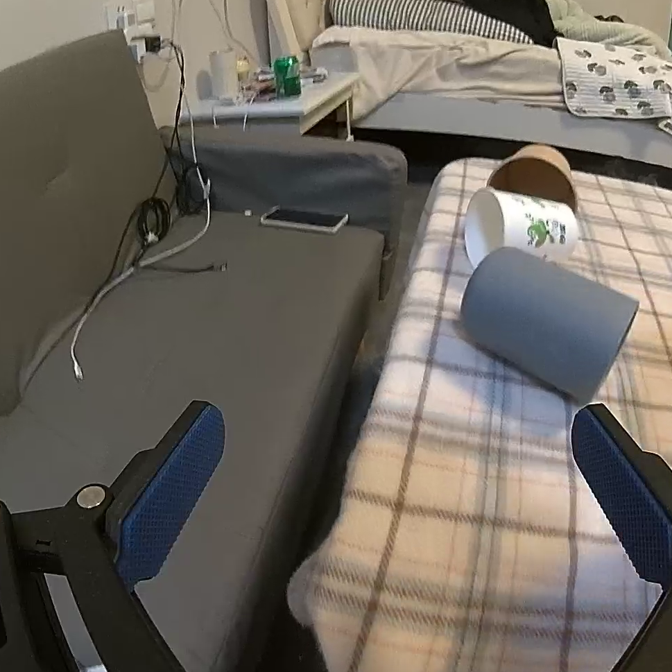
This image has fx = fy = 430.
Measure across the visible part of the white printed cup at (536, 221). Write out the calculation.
Physical span ≈ 10.1 cm
Edge pixels: (463, 229), (577, 218)
Apparent span = sqrt((577 - 463)^2 + (229 - 218)^2) = 115 px
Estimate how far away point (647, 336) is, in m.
0.295
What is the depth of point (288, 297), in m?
0.644
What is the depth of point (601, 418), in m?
0.096
